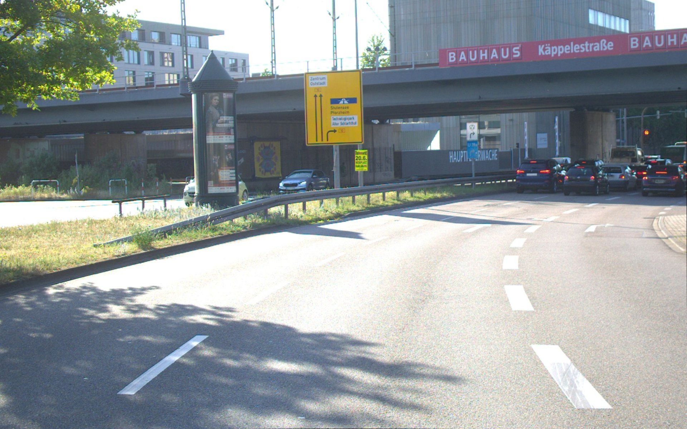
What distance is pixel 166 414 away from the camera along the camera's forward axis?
26.9 ft

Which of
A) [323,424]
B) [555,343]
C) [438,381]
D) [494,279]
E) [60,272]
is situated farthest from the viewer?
[494,279]

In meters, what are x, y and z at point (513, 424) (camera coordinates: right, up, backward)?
(1.13, -1.39, -8.01)

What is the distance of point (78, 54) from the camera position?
20.4 meters

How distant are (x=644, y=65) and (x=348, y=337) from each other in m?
51.4

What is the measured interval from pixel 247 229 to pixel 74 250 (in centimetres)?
666

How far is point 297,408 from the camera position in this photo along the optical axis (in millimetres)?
8513

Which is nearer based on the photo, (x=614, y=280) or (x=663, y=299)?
(x=663, y=299)

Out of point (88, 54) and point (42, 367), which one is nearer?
point (42, 367)

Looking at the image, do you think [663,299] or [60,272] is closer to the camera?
[663,299]

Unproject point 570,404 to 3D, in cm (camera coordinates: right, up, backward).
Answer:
(164, -138, -876)

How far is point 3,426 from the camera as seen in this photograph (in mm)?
7719

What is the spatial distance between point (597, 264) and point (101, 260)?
28.0ft

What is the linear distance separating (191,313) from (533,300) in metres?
4.59

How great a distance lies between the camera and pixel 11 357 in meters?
10.6

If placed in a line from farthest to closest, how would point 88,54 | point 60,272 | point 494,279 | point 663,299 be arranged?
point 88,54
point 494,279
point 60,272
point 663,299

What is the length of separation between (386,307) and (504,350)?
3.63 metres

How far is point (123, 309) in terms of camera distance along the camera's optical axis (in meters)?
14.4

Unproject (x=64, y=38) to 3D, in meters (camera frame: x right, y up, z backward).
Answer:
(-5.28, 3.25, -23.35)

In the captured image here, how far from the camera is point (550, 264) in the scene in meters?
21.7

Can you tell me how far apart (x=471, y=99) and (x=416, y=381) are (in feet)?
197

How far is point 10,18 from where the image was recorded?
810 inches

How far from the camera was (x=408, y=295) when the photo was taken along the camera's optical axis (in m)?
16.5
